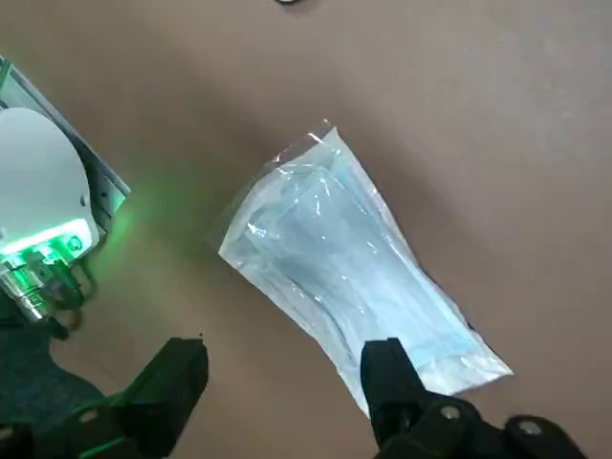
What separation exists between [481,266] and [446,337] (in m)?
0.065

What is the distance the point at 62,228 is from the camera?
14.27 inches

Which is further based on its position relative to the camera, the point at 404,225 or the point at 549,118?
the point at 404,225

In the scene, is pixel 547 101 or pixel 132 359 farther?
pixel 132 359

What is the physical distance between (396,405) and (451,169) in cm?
21.3

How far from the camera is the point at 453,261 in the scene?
29.4 cm

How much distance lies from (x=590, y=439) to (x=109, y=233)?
0.490m

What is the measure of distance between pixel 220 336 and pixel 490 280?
0.886ft

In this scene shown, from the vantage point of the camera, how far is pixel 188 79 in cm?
31.2

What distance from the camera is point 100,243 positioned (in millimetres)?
407

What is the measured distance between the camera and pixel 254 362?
0.393 metres

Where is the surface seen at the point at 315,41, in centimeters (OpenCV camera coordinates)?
(0.5, -14.2, 27.2)

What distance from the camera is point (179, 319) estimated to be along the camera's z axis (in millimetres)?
407

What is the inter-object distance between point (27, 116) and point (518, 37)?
42.1 cm

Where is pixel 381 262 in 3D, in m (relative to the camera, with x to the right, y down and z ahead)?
(0.058, 0.023, 0.300)

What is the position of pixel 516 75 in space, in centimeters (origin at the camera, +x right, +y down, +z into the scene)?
(13.7, -10.4, 24.2)

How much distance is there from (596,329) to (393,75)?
0.243 m

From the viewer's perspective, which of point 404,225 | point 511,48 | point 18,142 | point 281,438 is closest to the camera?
point 511,48

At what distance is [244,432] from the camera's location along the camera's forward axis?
0.433m

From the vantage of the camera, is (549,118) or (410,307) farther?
(410,307)

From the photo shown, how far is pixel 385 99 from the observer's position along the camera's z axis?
0.271 meters

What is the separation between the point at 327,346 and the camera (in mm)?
321

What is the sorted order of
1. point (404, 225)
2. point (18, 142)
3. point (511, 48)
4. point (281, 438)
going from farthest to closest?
point (281, 438)
point (18, 142)
point (404, 225)
point (511, 48)
